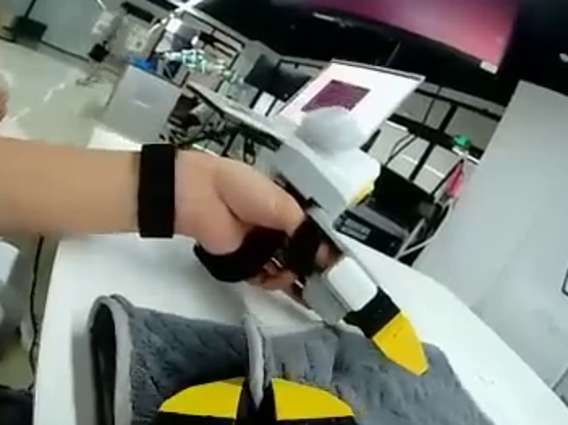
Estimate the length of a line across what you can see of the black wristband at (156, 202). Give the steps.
Physical span ≈ 5.7 cm
Opposite edges: (156, 144), (156, 236)
Apparent span = 236 − 144 = 92 px
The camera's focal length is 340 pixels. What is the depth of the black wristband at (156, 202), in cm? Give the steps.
Distance = focal length × physical span / apparent span = 340 × 5.7 / 92 = 21.1 cm
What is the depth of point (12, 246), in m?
0.297
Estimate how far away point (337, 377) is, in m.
0.208
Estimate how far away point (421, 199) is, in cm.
257.9
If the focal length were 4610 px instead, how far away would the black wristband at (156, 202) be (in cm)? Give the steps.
Distance = focal length × physical span / apparent span = 4610 × 5.7 / 92 = 285.6 cm
